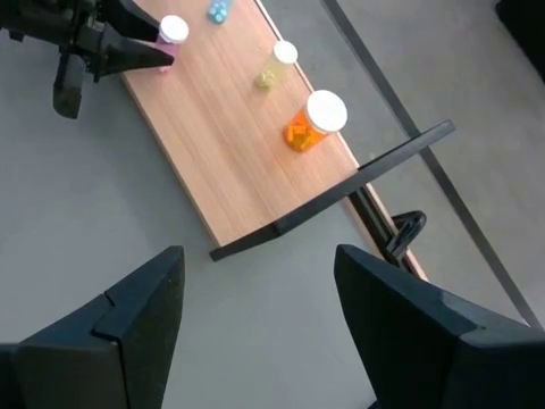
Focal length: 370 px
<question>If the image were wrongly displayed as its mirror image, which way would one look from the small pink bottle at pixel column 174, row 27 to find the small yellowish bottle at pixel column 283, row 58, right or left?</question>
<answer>Left.</answer>
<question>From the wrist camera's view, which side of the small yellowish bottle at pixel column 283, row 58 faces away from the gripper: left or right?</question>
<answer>Right.</answer>
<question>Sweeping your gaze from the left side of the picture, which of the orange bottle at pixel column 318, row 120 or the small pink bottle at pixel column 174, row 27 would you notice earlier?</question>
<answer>The small pink bottle.</answer>
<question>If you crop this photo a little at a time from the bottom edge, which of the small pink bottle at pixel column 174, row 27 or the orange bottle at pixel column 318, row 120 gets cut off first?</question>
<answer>The orange bottle.</answer>
